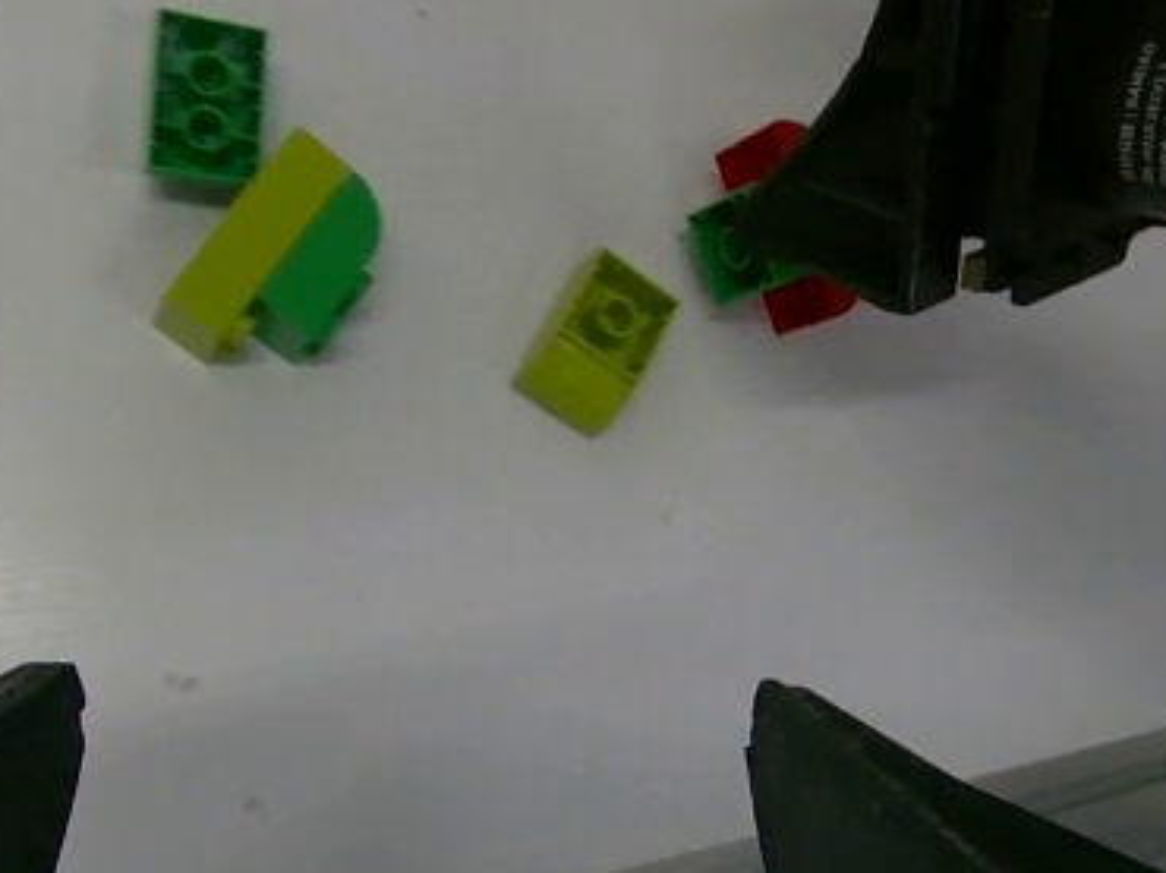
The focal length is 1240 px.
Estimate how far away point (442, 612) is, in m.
0.378
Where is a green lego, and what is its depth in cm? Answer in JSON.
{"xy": [209, 102], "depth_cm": 34.7}
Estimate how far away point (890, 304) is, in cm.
32.3
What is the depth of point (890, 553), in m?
0.434
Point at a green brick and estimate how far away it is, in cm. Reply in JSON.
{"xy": [732, 269], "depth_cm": 39.9}
